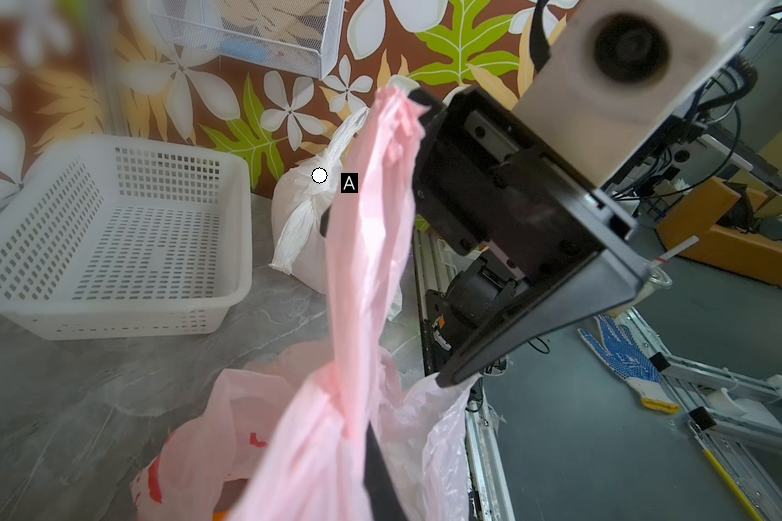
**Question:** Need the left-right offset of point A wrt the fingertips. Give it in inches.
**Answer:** left by 1.7 inches

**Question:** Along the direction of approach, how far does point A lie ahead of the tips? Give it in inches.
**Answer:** 16.9 inches

